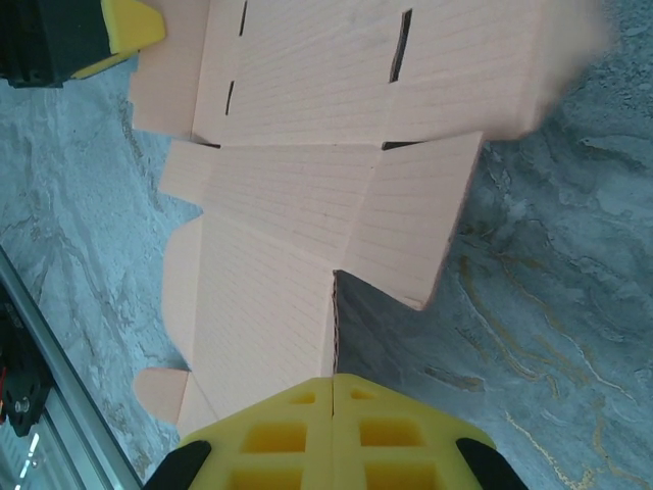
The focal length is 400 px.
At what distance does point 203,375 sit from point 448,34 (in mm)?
190

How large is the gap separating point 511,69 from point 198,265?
17.8cm

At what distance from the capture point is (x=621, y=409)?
131 mm

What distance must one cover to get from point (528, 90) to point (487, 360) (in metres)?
0.11

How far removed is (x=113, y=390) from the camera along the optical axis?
0.30m

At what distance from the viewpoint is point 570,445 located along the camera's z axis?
0.454 feet

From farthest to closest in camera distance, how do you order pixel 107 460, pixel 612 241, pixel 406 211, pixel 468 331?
pixel 107 460 > pixel 468 331 > pixel 612 241 > pixel 406 211

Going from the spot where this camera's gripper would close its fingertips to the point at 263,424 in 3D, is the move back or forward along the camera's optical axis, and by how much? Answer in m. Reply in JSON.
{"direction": "back", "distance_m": 0.022}

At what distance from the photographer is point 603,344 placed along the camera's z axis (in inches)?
5.33

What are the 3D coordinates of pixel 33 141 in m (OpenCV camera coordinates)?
(-0.315, -0.111, 0.421)

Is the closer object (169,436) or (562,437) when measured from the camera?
(562,437)

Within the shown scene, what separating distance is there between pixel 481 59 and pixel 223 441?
0.305ft

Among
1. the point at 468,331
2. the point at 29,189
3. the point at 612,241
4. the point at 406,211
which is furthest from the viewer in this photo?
the point at 29,189

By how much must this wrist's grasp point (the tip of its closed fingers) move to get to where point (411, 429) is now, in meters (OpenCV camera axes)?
(0.014, -0.003, -0.023)

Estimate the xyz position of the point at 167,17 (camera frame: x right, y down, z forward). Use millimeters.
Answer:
(-102, -145, 251)

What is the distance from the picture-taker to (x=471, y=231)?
0.534 ft

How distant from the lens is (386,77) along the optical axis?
118 mm

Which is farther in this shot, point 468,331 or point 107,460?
point 107,460

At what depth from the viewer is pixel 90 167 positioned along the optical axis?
346 millimetres

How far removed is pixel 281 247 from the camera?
0.501ft

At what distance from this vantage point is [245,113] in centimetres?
20.4

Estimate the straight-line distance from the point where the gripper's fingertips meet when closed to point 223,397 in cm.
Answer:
11.5

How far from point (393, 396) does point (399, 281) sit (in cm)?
2.8

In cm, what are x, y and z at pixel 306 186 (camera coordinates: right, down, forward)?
(-0.8, -2.1, 14.4)

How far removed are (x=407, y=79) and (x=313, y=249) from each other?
2.35 inches

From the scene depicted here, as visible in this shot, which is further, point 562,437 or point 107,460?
point 107,460

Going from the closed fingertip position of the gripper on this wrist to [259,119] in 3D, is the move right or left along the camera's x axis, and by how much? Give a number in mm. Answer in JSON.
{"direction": "left", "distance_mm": 34}
